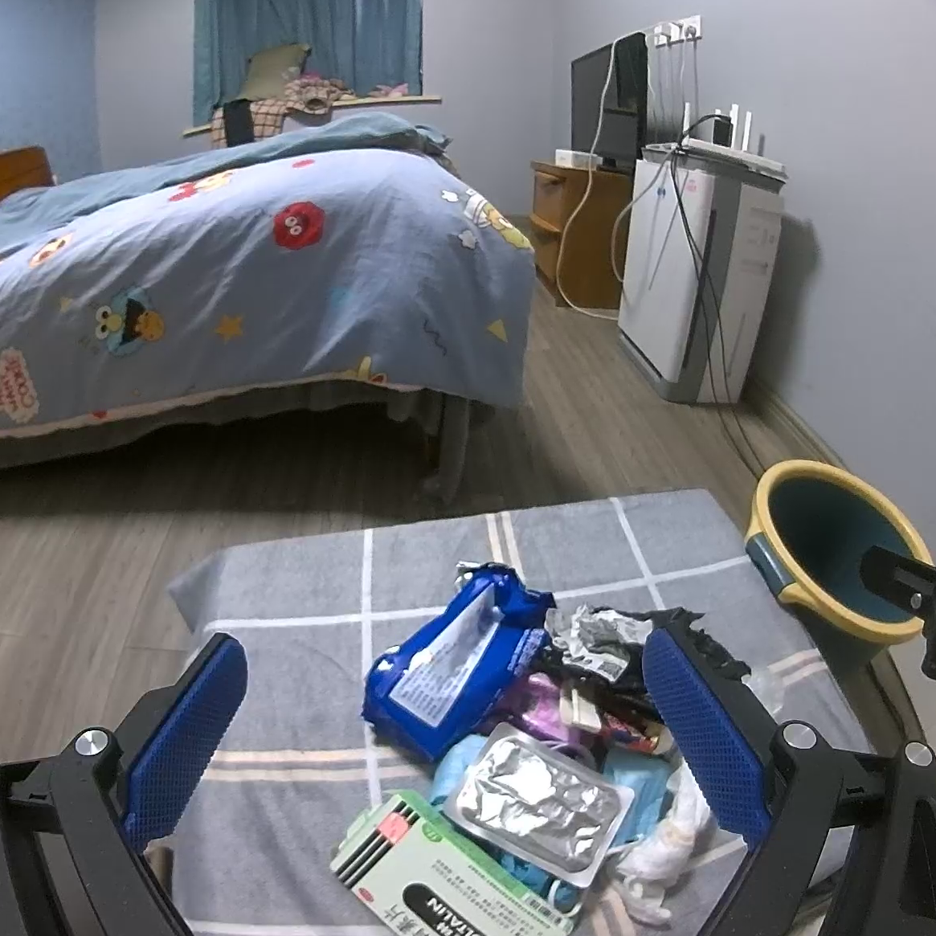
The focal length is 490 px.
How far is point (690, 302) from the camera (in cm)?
95.2
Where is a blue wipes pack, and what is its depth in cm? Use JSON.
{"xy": [431, 689], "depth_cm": 28.7}
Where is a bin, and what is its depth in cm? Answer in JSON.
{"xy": [815, 519], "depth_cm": 50.8}
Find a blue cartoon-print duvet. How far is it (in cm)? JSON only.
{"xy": [328, 265], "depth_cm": 64.1}
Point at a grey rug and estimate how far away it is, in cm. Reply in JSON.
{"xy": [319, 606], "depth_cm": 39.6}
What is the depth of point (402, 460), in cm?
92.7
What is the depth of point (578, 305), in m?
1.597
